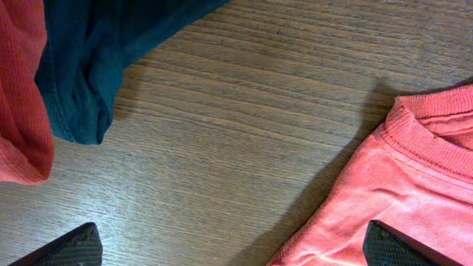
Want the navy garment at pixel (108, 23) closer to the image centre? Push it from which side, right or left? left
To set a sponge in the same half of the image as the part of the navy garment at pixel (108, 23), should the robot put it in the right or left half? left
